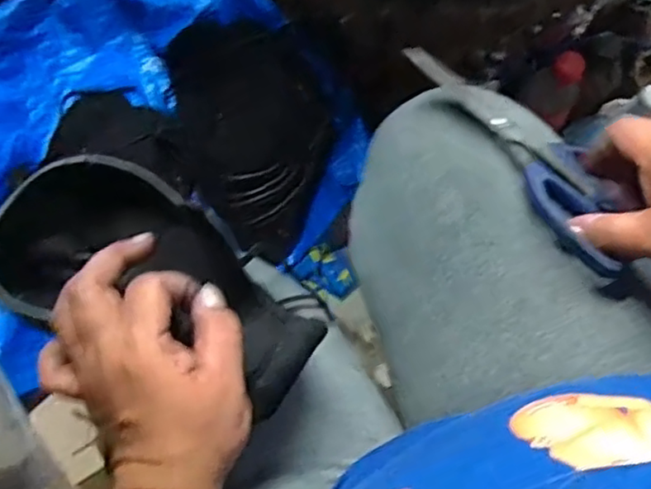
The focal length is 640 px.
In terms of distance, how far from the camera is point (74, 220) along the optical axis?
426mm

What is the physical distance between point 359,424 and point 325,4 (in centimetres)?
39.4

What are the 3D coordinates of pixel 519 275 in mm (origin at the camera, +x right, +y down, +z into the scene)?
(112, 18, 368)

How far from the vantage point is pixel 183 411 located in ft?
0.980

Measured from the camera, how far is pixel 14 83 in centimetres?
79.6

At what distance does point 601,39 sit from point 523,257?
44.2 cm

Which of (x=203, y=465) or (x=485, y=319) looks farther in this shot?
(x=485, y=319)

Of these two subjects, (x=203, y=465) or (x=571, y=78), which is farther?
(x=571, y=78)

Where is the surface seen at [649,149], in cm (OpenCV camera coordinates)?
(16.8, -4.9, 33.1)

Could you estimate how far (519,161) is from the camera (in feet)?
1.251

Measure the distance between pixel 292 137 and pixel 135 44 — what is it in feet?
0.910

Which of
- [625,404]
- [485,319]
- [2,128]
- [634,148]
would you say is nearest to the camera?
[625,404]

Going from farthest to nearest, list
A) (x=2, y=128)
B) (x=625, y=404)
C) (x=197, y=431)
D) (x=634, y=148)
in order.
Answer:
(x=2, y=128) > (x=634, y=148) > (x=197, y=431) > (x=625, y=404)

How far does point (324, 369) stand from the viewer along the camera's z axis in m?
0.411

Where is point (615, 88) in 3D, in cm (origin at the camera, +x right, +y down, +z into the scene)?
(31.8, -17.1, 69.8)

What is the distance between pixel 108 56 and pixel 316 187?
1.149ft

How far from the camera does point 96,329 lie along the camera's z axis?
31.8cm

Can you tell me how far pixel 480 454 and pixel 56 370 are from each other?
8.68 inches

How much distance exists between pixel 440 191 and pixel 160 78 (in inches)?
23.03

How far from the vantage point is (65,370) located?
0.335 m

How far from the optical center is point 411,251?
0.405 m

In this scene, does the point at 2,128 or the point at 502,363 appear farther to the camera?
the point at 2,128

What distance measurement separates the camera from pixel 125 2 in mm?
781
